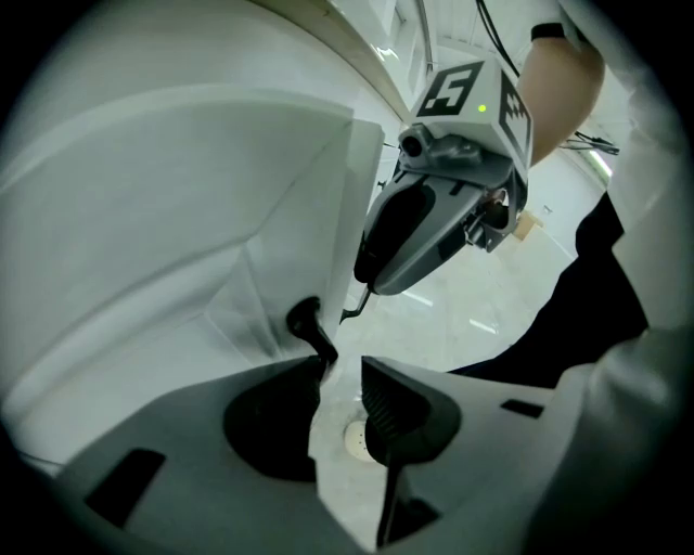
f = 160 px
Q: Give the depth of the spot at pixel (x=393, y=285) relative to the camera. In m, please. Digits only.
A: 0.109
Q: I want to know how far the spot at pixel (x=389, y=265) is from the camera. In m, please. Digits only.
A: 0.108
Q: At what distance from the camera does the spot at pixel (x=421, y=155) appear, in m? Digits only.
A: 0.107
